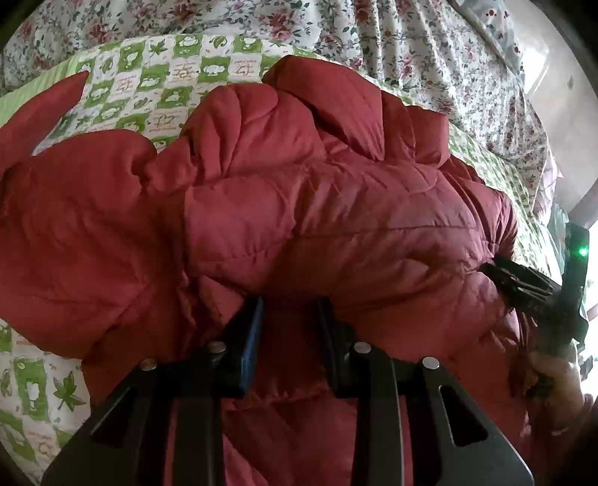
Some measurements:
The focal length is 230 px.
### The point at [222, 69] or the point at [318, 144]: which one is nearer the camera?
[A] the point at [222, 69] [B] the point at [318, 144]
B

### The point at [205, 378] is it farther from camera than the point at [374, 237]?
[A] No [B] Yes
A

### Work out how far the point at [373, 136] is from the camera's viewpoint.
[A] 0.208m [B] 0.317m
A

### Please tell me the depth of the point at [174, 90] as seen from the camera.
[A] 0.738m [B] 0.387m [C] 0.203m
C

